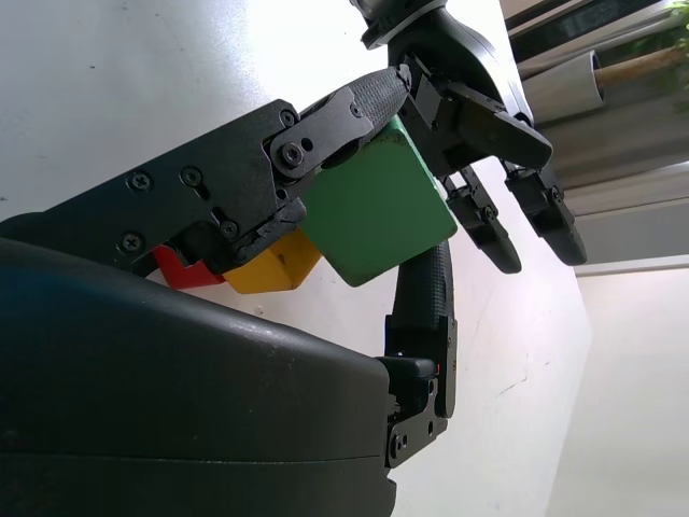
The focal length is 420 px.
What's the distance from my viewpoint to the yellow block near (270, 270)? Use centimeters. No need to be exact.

18 cm.

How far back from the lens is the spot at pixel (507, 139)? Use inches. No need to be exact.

9 in.

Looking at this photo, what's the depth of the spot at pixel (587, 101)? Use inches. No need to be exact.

42 in.

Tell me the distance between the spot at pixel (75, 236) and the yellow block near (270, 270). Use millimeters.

114 mm.

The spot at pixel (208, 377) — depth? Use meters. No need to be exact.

0.06 m.

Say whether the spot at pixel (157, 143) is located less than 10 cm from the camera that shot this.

No.

